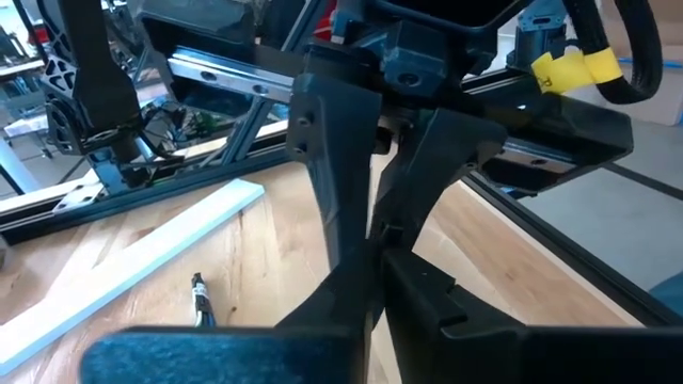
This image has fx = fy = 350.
fingertips → the white strip at pixel column 65, row 308: 12in
